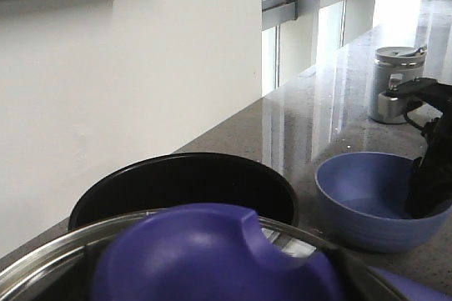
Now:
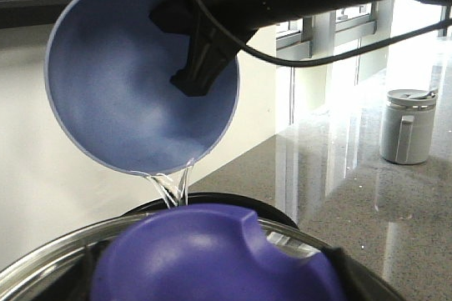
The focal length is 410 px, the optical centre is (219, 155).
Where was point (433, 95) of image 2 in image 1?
[422, 52]
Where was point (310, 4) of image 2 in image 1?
out of view
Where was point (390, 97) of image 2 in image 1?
[379, 55]
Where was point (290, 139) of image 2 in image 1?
[276, 102]
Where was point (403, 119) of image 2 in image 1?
[391, 77]
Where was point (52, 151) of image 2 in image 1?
[28, 114]
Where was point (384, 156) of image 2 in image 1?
[371, 116]
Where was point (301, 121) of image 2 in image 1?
[287, 83]
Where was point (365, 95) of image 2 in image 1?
[351, 56]
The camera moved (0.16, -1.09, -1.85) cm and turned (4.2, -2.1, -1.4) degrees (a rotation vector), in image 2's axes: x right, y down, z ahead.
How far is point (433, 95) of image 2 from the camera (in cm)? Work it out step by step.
Same point in image 1: (422, 52)
Lens distortion: small
Corrected for the turn = (422, 52) rotated by (-4.2, 2.1, 1.4) degrees = (440, 87)
Parallax in y = 87 − 95 = -8 px, too small to triangulate
Depth ≈ 74.1 cm
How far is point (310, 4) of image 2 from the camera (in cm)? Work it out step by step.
Same point in image 1: out of view, so can't triangulate
Depth ≈ 25.7 cm
